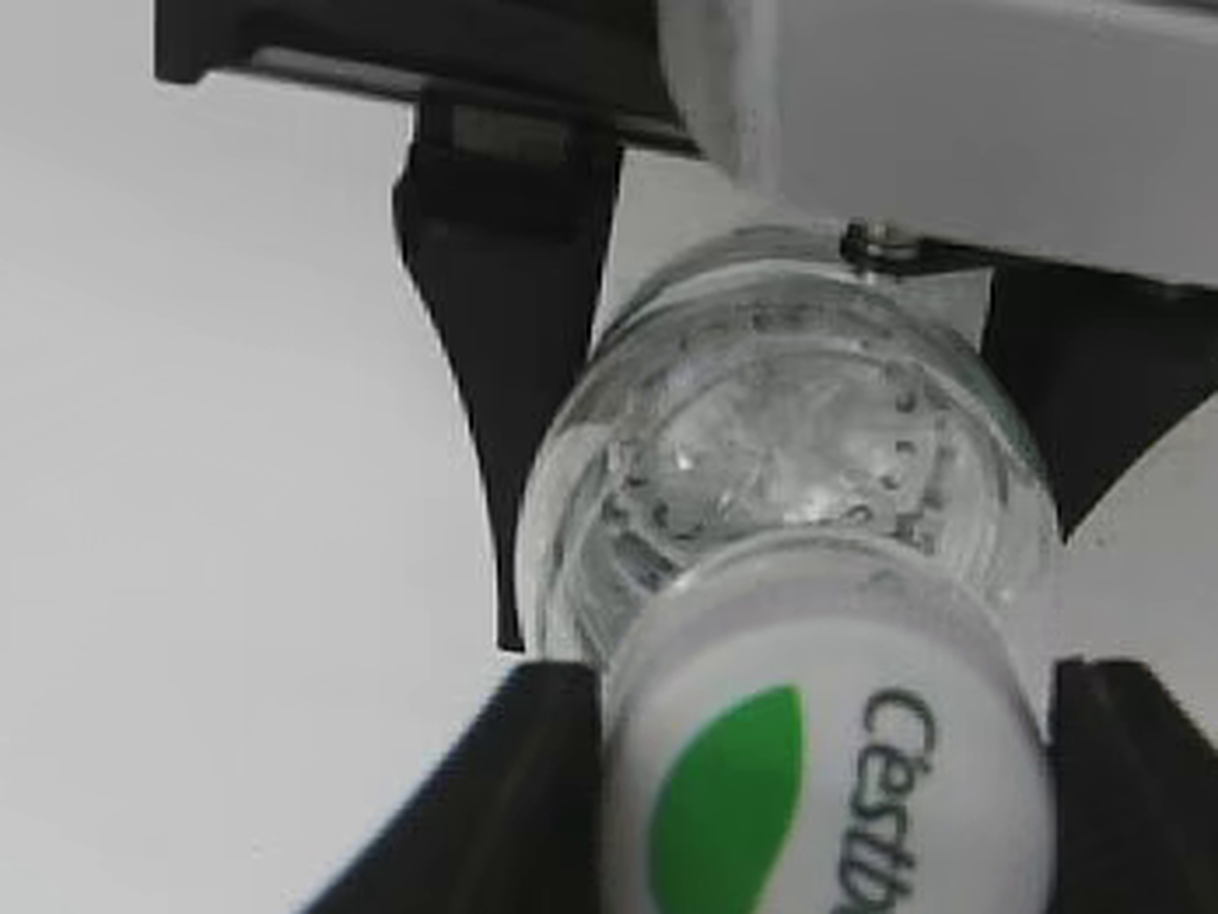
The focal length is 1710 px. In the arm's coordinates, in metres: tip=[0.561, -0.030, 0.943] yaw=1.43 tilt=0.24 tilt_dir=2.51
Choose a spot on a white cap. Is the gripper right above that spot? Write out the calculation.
White cap: at (827, 845)
Where the gripper would land: (832, 793)
Error right in the image ≈ -0.002 m
Error up in the image ≈ 0.002 m
Image right, in the arm's axes = (cos(yaw), sin(yaw)) = (cos(1.43), sin(1.43)) = (0.140, 0.990)
Image up, in the arm's axes = (-sin(yaw), cos(yaw)) = (-0.990, 0.140)
Move = error right × image right + error up × image up = -0.002 × (0.140, 0.990) + 0.002 × (-0.990, 0.140) = (-0.002, -0.002) m
Goal = tip + move = (0.561, -0.030) + (-0.002, -0.002) = (0.559, -0.032) m
Length of the move = √((-0.002)² + (-0.002)²) = 0.003 m
Lined up (within 0.02 m)? 0.003 < 0.02, so yes
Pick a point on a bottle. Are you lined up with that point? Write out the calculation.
Bottle: at (789, 558)
Where the gripper would land: (832, 793)
Error right in the image ≈ -0.002 m
Error up in the image ≈ 0.016 m
Image right, in the arm's axes = (cos(yaw), sin(yaw)) = (cos(1.43), sin(1.43)) = (0.140, 0.990)
Image up, in the arm's axes = (-sin(yaw), cos(yaw)) = (-0.990, 0.140)
Move = error right × image right + error up × image up = -0.002 × (0.140, 0.990) + 0.016 × (-0.990, 0.140) = (-0.016, 0.000) m
Goal = tip + move = (0.561, -0.030) + (-0.016, 0.000) = (0.545, -0.030) m
Length of the move = √((-0.016)² + 0.000²) = 0.016 m
Lined up (within 0.02 m)? 0.016 < 0.02, so yes
